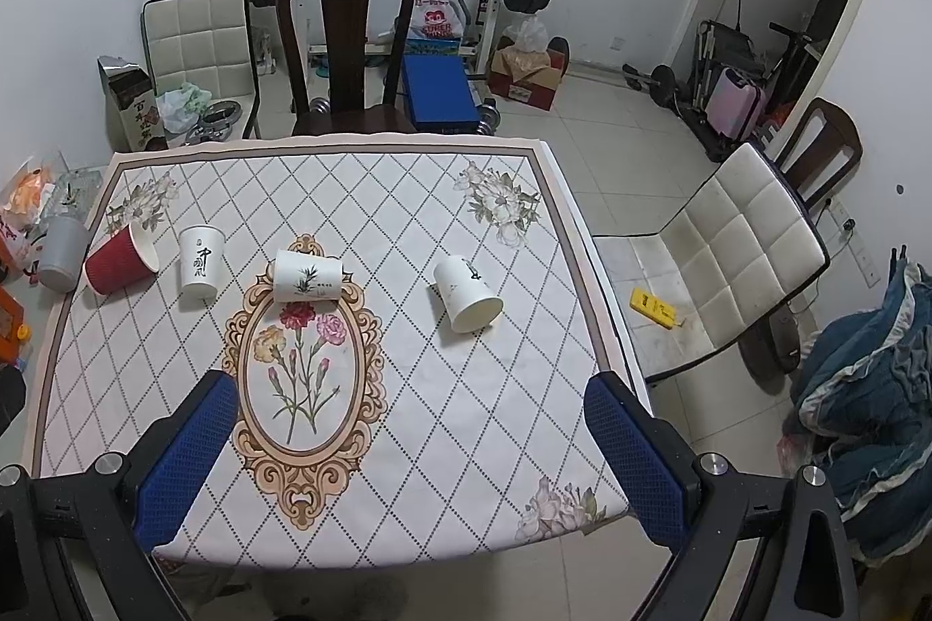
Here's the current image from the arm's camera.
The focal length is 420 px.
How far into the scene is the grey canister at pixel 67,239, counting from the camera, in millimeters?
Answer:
Approx. 496 millimeters.
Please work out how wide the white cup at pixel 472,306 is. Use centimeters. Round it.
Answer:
Approx. 6 centimeters.
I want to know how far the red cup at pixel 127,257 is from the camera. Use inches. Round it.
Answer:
Approx. 19 inches.
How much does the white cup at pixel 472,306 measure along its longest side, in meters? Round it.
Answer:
Approx. 0.10 meters.
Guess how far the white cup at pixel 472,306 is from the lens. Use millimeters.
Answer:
Approx. 499 millimeters.
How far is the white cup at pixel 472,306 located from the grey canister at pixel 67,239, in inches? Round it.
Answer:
Approx. 25 inches.
